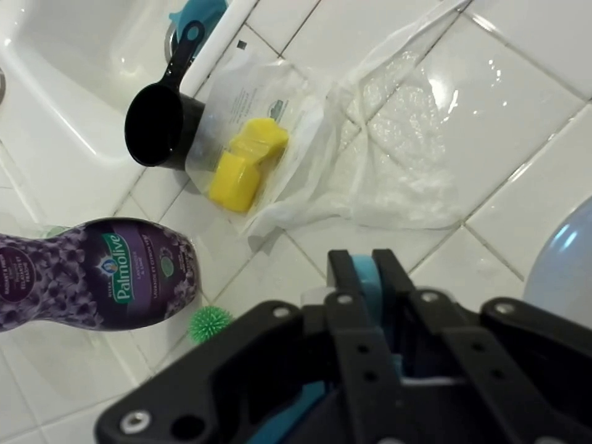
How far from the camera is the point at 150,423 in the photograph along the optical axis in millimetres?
83

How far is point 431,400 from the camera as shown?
0.092 meters

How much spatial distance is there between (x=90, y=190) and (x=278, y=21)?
11.94 inches

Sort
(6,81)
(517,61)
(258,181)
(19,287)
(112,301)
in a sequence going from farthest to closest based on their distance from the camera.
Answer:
(6,81)
(258,181)
(112,301)
(517,61)
(19,287)

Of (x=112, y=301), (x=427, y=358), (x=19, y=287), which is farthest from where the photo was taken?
(x=112, y=301)

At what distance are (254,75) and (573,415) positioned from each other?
37.5 cm

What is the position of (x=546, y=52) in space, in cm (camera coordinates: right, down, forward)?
(17.3, -11.7, 32.0)

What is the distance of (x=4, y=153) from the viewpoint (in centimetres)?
63.0

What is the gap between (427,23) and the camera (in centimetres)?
35.8

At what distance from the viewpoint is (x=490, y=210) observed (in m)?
0.333

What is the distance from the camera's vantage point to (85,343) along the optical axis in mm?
494

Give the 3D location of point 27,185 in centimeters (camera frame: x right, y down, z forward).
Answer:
(-36.5, -4.9, 60.4)

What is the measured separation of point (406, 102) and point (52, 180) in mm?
461

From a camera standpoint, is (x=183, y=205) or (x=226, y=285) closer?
(x=226, y=285)

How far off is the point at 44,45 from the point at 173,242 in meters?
0.456

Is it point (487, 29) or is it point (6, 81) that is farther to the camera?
point (6, 81)

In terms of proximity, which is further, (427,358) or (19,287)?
(19,287)

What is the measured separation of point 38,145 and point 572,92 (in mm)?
603

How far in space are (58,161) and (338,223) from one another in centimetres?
40.0

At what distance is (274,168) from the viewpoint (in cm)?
41.2

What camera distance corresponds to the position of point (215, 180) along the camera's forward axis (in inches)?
16.30

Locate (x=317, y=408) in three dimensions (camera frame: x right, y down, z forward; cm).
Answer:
(0.4, 3.7, 9.0)

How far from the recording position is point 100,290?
1.161 ft
